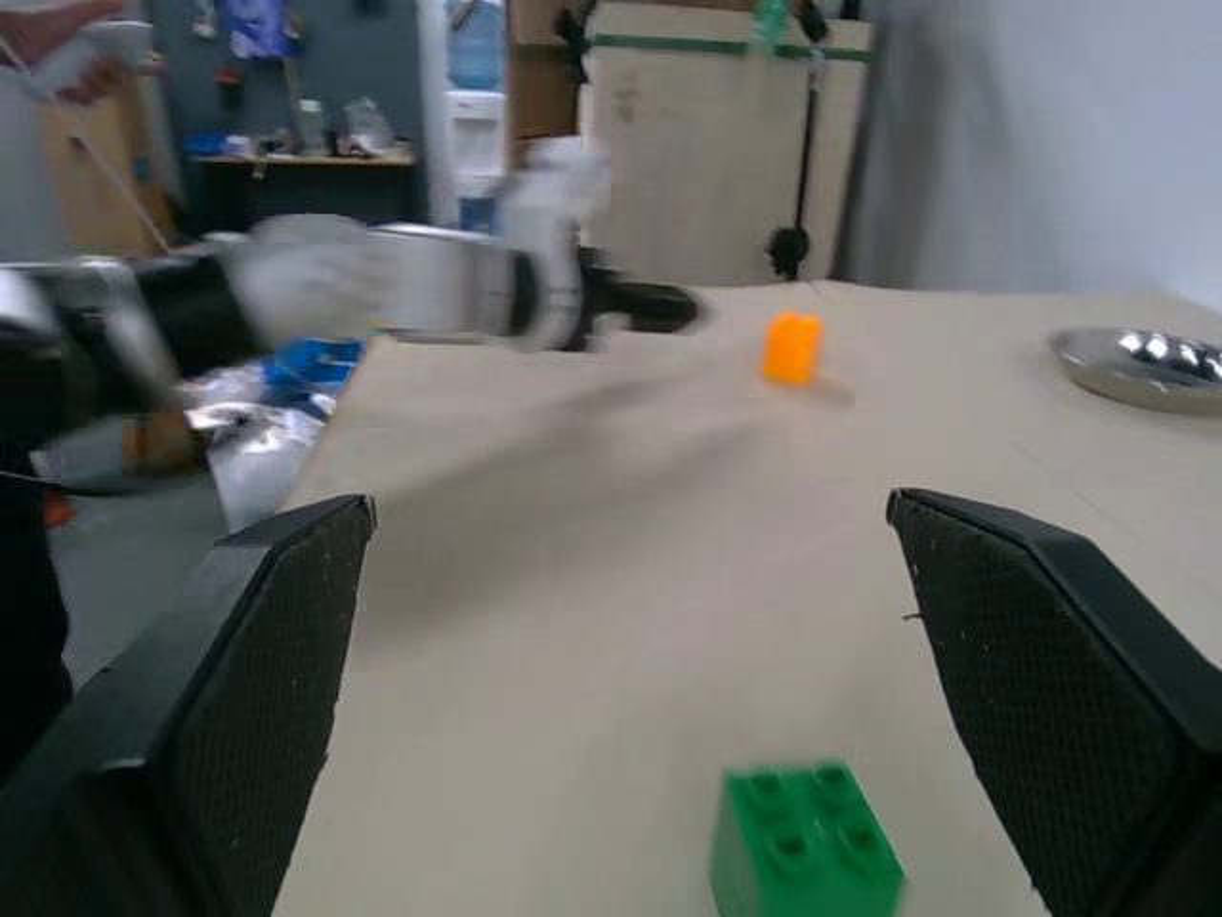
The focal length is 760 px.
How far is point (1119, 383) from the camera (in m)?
0.527
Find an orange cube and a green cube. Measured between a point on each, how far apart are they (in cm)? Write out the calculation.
Orange cube: at (793, 344), depth ~ 52.6 cm
Green cube: at (806, 845), depth ~ 16.8 cm
Offset in the image plane ~ 18.8 cm
Depth offset = 52.6 - 16.8 = 35.8 cm
Total distance = sqrt(offset in the image plane**2 + depth offset**2) = sqrt(18.8**2 + 35.8**2) = 40.4 cm
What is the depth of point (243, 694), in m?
0.065
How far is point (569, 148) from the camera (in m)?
0.453
